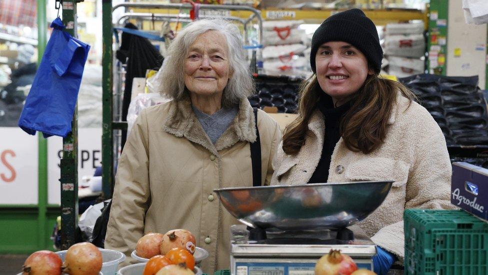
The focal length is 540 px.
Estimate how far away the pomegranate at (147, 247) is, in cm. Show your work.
Opposite edges: (136, 245), (161, 245)
True size ≈ 7.2 cm
Size in the image = 161 - 136 = 25 px
Depth = focal length * true size / size in the image = 540 * 7.2 / 25 = 155.5 cm
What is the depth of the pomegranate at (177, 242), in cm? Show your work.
Opposite edges: (160, 243), (196, 243)
True size ≈ 9.9 cm
Size in the image = 196 - 160 = 36 px
Depth = focal length * true size / size in the image = 540 * 9.9 / 36 = 148.5 cm
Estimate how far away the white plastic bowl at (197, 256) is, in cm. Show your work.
Opposite edges: (130, 254), (208, 254)
True size ≈ 22.5 cm
Size in the image = 208 - 130 = 78 px
Depth = focal length * true size / size in the image = 540 * 22.5 / 78 = 155.8 cm
